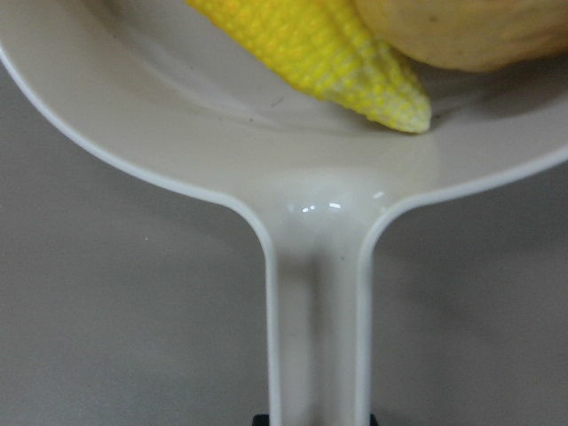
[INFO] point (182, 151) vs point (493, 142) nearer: point (493, 142)
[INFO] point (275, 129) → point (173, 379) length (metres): 0.133
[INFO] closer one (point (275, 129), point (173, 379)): point (275, 129)
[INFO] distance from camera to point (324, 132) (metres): 0.154
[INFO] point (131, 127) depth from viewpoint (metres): 0.137
